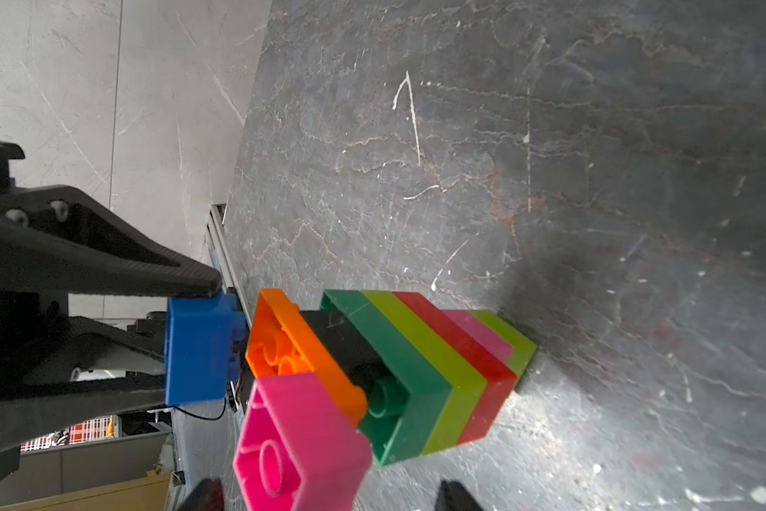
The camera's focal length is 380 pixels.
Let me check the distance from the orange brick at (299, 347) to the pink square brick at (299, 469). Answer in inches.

about 1.8 in

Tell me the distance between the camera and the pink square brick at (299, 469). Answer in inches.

about 3.2 in

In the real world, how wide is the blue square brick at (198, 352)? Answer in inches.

about 0.9 in

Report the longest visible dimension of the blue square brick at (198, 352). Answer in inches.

about 1.3 in

